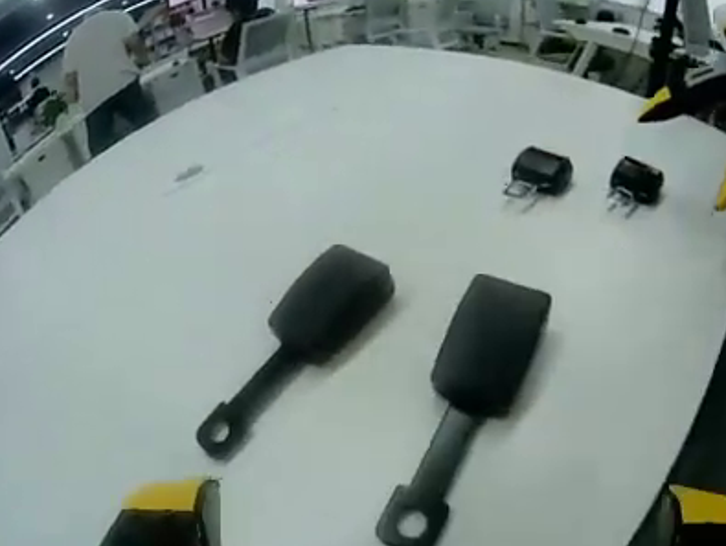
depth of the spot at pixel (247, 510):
0.156 m
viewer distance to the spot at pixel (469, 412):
0.180 m
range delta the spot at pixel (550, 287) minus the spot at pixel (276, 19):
-1.647 m
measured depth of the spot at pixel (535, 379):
0.192 m
